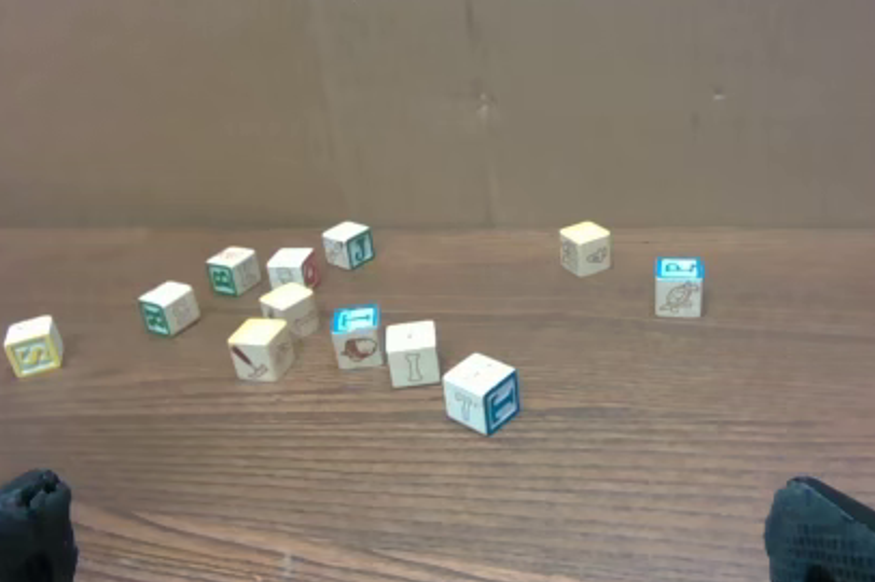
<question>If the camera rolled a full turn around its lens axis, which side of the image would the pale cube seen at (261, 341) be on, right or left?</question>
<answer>Left.</answer>
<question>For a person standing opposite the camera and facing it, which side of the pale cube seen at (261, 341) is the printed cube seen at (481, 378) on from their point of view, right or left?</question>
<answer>Left.</answer>
